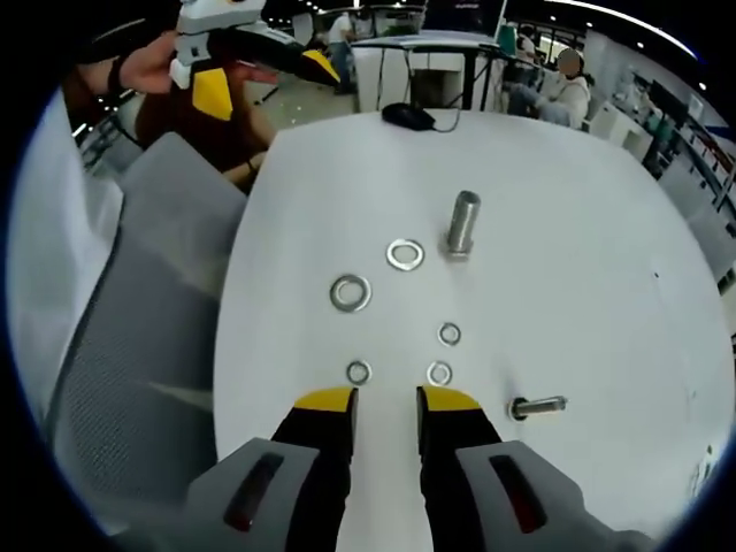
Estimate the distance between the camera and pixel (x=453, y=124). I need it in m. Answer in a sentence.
Pixel (x=453, y=124) sits about 0.383 metres away.

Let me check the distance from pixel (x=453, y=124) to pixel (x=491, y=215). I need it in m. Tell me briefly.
0.262 metres or so.

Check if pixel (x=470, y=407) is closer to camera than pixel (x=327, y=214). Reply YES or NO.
YES.

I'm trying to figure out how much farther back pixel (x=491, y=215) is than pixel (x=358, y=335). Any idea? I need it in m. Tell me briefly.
About 0.059 metres.

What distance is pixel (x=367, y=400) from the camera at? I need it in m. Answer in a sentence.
I'd say 0.162 metres.

